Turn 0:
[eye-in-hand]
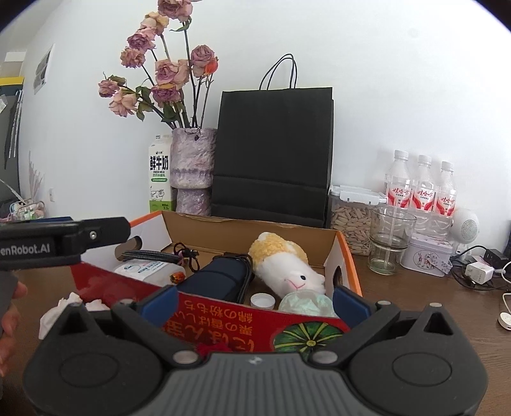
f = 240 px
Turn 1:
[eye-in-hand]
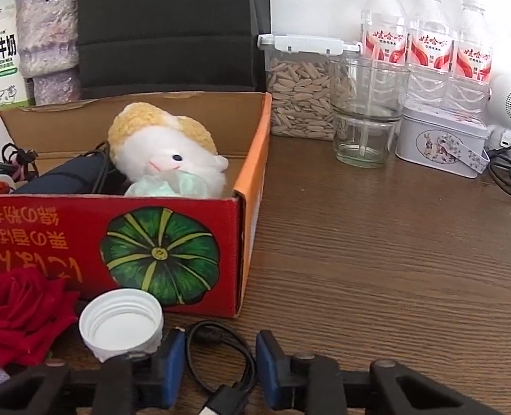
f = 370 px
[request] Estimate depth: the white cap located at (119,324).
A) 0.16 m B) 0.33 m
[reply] A
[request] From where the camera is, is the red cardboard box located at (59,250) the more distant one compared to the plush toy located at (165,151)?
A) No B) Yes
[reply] A
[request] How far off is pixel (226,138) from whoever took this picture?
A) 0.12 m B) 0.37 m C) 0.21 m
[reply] B
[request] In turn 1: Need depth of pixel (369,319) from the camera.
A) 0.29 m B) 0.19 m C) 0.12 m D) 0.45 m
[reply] B
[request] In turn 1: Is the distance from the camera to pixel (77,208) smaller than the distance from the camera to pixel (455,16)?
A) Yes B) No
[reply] A
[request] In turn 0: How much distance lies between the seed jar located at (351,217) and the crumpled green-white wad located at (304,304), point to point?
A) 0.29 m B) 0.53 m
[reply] A
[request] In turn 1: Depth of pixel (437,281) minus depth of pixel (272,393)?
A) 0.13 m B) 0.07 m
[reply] A
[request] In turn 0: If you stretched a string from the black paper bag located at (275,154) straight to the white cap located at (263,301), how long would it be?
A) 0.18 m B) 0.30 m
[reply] B
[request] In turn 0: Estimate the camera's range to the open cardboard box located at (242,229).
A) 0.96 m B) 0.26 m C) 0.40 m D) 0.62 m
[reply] C
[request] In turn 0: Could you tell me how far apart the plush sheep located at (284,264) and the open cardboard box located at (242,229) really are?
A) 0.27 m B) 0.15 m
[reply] B
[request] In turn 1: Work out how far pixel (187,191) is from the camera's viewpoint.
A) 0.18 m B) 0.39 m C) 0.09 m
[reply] A
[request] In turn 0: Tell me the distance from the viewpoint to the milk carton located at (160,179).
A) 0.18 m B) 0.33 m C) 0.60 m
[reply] C
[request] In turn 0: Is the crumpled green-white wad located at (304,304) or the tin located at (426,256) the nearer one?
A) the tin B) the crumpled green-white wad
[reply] B
